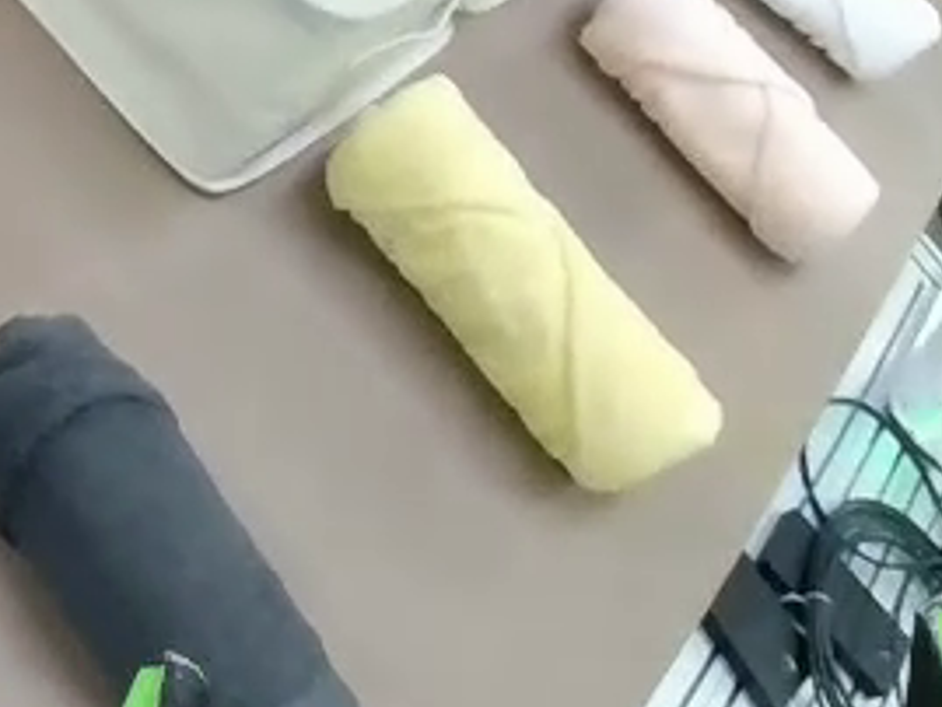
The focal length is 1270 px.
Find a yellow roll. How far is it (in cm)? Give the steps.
Position in the image: (421, 176)
Opposite edges: (368, 113), (667, 466)
Span in pixels = sqrt((667 - 368)**2 + (466 - 113)**2) = 463 px
Actual span ~ 21.6 cm
Depth = focal length * actual span / span in pixels = 1270 * 21.6 / 463 = 59.2 cm
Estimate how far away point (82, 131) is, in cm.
57.4
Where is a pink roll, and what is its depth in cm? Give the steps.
Position in the image: (681, 54)
Opposite edges: (680, 148), (772, 62)
Span in pixels = sqrt((772 - 680)**2 + (148 - 62)**2) = 126 px
Actual span ~ 7.8 cm
Depth = focal length * actual span / span in pixels = 1270 * 7.8 / 126 = 78.6 cm
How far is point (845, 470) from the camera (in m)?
0.973
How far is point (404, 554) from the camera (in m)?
0.572
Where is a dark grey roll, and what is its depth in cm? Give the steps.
Position in the image: (103, 498)
Opposite edges: (68, 620), (233, 514)
Span in pixels = sqrt((233 - 68)**2 + (620 - 514)**2) = 196 px
Actual span ~ 7.3 cm
Depth = focal length * actual span / span in pixels = 1270 * 7.3 / 196 = 47.3 cm
